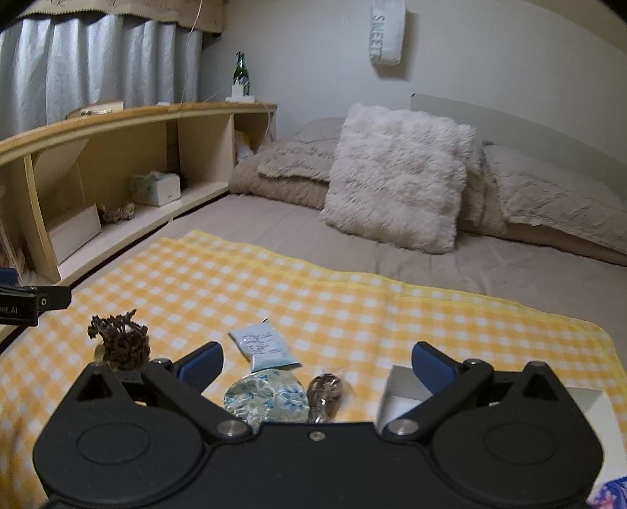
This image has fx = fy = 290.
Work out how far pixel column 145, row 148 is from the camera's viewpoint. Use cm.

About 79.3 centimeters from the camera.

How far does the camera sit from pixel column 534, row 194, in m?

Its depth is about 0.694 meters.

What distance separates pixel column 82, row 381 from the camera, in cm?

Its depth is about 6.3 centimeters.

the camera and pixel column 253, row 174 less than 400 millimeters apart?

No.

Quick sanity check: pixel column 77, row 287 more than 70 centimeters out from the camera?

No.

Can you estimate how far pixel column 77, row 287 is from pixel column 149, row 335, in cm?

About 25.3 centimeters apart.

